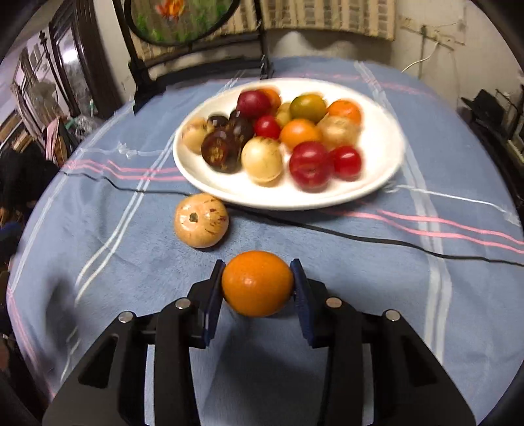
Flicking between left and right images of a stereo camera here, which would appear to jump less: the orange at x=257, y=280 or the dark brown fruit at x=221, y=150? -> the dark brown fruit
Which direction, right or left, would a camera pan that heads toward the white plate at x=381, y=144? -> right
